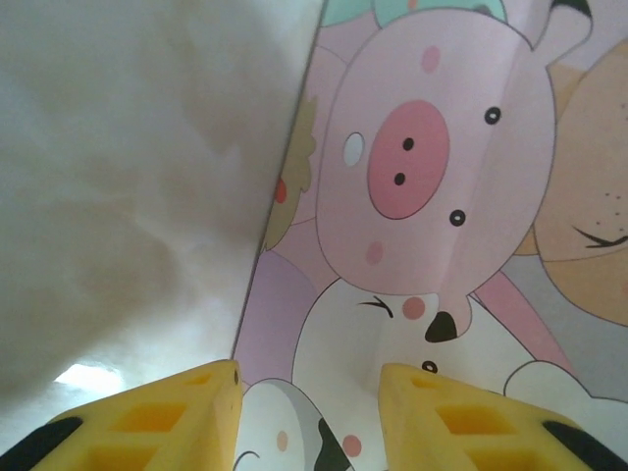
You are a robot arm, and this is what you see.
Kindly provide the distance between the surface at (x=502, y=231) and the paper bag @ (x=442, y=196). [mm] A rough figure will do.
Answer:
About 15 millimeters.
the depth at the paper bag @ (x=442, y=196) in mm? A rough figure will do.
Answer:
About 88 millimeters.
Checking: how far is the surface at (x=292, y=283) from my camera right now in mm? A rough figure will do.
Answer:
About 112 millimeters.
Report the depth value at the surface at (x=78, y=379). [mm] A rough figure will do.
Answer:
About 92 millimeters.
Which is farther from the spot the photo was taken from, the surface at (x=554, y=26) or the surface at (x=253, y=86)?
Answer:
The surface at (x=253, y=86).
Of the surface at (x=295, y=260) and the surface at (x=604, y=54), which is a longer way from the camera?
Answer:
The surface at (x=295, y=260).
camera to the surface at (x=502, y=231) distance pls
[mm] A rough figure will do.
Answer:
About 80 millimeters.
